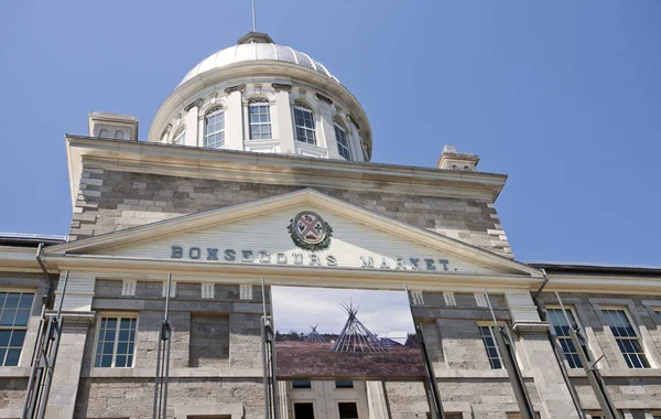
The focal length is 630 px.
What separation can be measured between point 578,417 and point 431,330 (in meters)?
4.12

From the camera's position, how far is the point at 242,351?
587 inches

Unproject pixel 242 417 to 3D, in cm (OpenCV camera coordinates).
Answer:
(-193, 459, 1386)

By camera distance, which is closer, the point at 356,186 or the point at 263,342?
the point at 263,342

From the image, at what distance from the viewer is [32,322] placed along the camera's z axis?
14.3 m

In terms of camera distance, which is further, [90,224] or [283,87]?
[283,87]

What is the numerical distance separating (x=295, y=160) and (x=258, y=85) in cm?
772

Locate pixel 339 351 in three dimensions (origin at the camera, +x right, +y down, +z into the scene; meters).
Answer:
(0.23, 3.45, 15.30)

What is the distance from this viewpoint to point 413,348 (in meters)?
15.8

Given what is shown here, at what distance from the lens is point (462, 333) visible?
54.5 ft

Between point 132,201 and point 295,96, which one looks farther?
point 295,96

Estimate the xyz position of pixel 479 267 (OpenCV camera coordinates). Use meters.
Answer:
(4.31, 1.67, 18.14)

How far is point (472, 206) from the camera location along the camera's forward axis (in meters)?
20.6

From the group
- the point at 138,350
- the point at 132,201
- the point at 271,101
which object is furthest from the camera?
the point at 271,101

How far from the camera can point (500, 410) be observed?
1534cm

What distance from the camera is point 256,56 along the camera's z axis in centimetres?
2781

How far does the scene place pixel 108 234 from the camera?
15.8 meters

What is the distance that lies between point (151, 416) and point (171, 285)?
329 cm

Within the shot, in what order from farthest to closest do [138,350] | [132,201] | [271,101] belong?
[271,101], [132,201], [138,350]

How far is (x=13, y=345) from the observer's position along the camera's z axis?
14.0 metres

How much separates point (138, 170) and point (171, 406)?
7.51 metres

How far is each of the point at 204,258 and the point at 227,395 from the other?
3673 millimetres

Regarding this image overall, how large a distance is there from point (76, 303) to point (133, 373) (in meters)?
2.20
